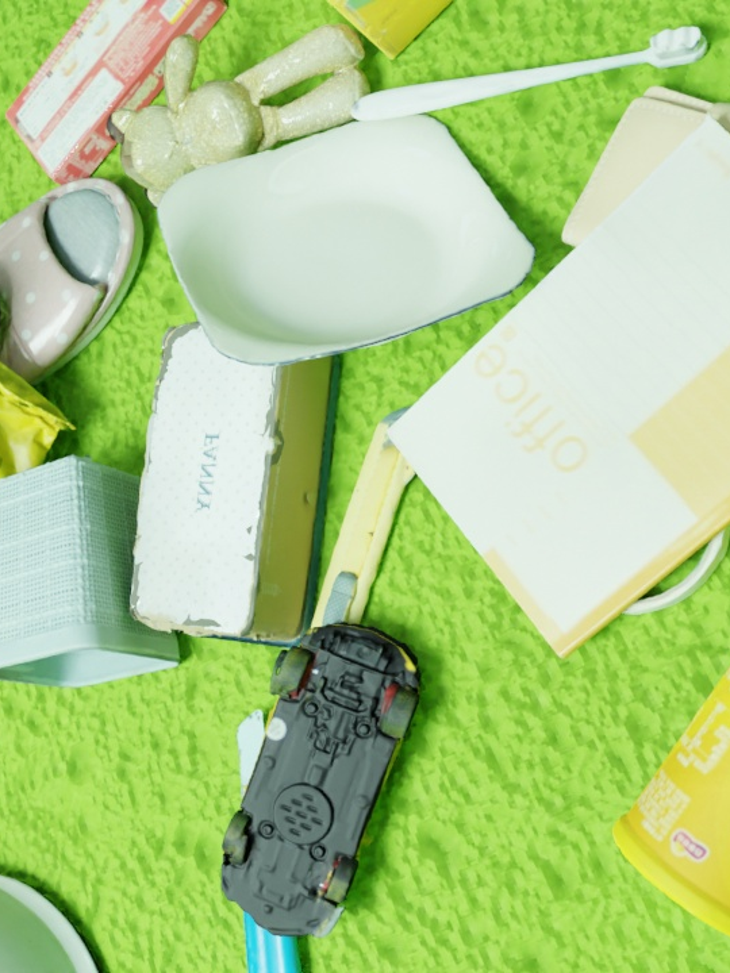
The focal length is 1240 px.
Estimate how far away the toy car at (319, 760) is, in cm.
61.1
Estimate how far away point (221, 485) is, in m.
0.631
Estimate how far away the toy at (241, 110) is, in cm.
70.4
